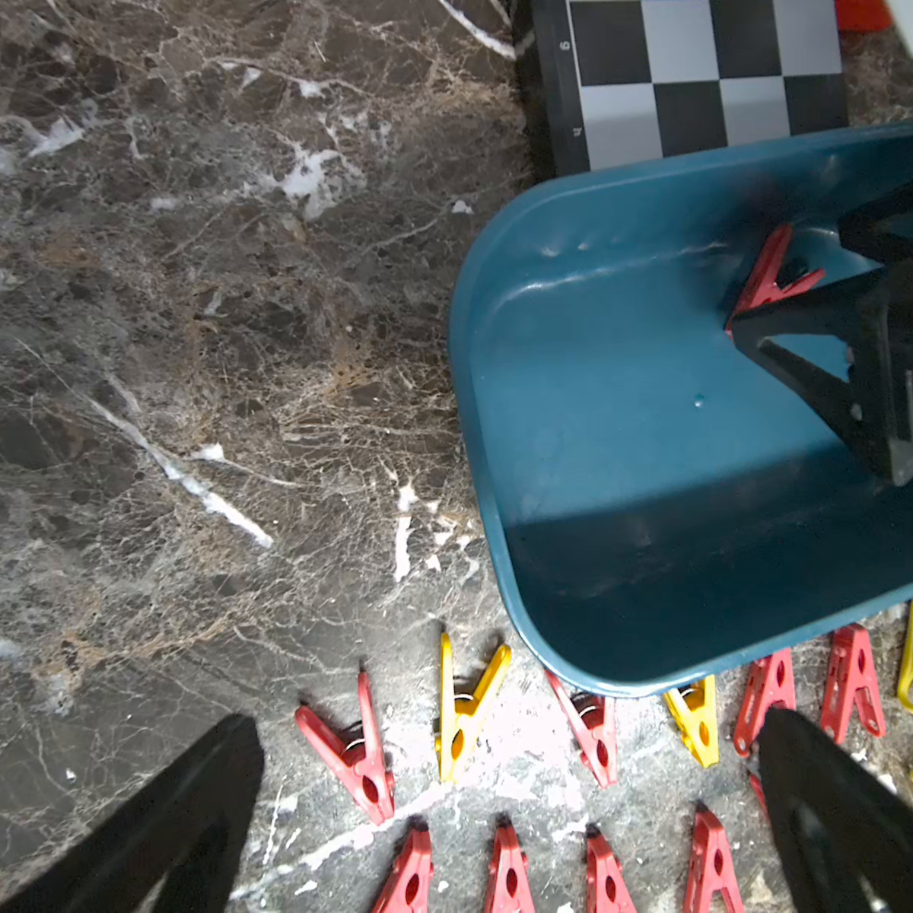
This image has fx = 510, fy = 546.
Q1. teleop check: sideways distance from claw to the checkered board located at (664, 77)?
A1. 6.8cm to the right

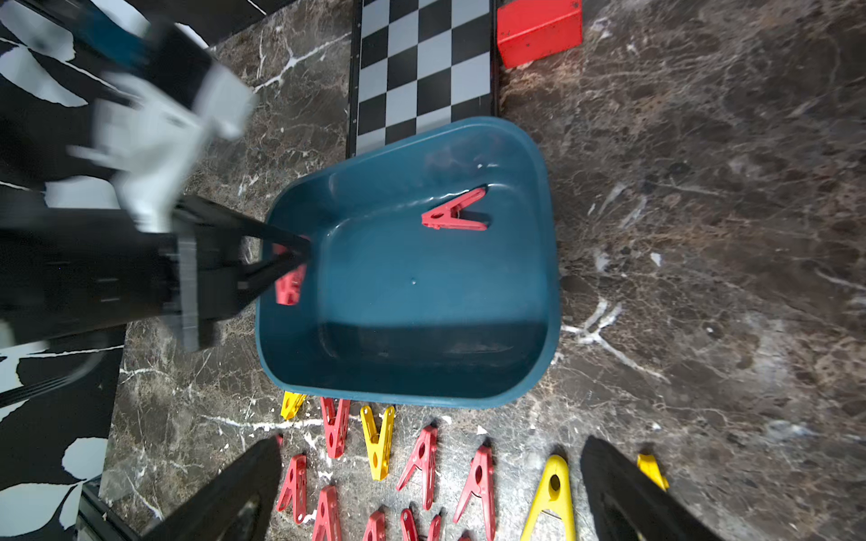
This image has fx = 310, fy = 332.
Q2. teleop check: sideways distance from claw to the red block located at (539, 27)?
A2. 7.8cm to the right

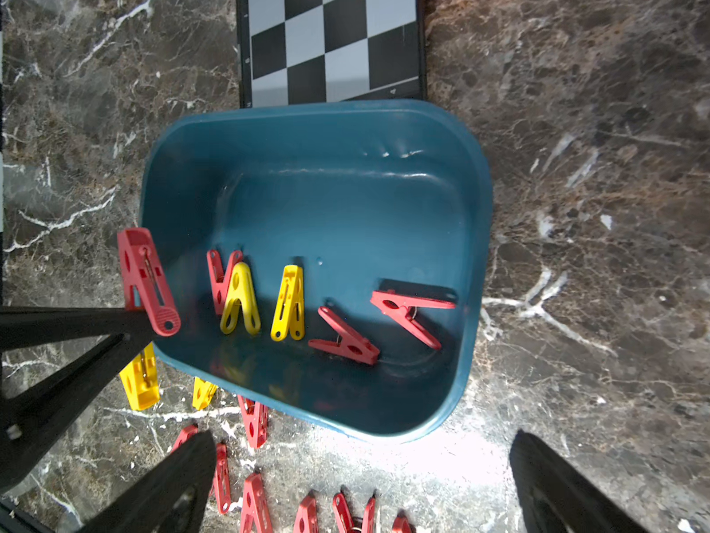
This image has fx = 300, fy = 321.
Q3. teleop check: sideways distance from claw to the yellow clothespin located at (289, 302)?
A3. 5.7cm to the left

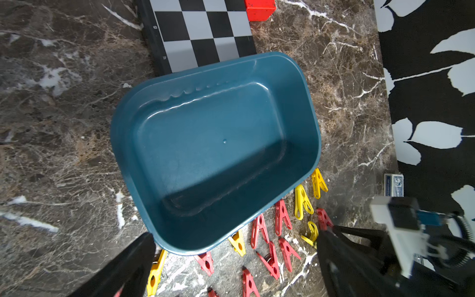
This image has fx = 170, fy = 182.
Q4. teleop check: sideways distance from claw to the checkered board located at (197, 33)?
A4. 4.5cm to the left

